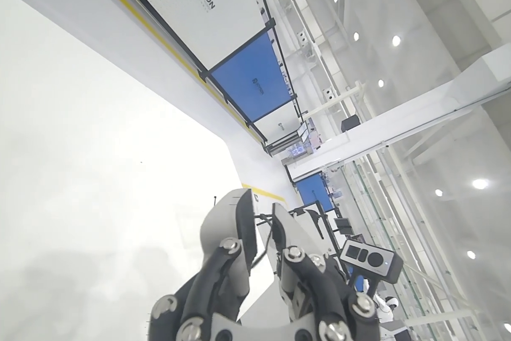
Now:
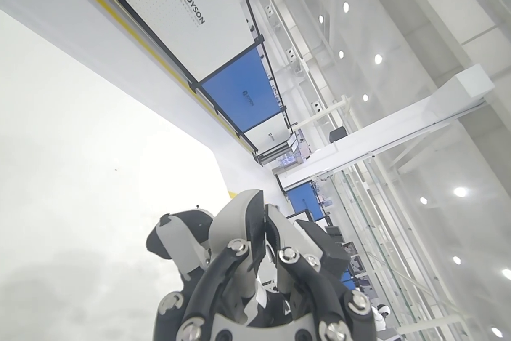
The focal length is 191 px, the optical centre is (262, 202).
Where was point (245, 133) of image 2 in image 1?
[254, 122]
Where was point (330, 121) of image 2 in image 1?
[343, 108]
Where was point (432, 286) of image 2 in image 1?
[443, 279]
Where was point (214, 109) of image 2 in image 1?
[224, 98]
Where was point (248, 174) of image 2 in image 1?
[258, 165]
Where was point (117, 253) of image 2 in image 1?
[137, 245]
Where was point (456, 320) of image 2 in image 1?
[466, 314]
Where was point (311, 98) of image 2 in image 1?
[323, 84]
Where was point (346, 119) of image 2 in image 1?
[359, 107]
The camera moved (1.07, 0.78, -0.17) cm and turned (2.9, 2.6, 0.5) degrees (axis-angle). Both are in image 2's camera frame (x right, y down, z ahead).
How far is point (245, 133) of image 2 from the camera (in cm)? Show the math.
Same point in image 1: (254, 122)
Lens distortion: small
Corrected for the turn = (254, 122) rotated by (-2.9, -2.6, -0.5) degrees = (245, 133)
Disparity in x = 245 - 245 = 0 px, too small to triangulate
Depth by eye ≈ 297.3 cm
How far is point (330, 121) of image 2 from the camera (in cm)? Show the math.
Same point in image 1: (343, 108)
Lens distortion: small
Corrected for the turn = (343, 108) rotated by (-2.9, -2.6, -0.5) degrees = (331, 121)
Disparity in x = 331 - 330 = 1 px, too small to triangulate
Depth by eye ≈ 477.3 cm
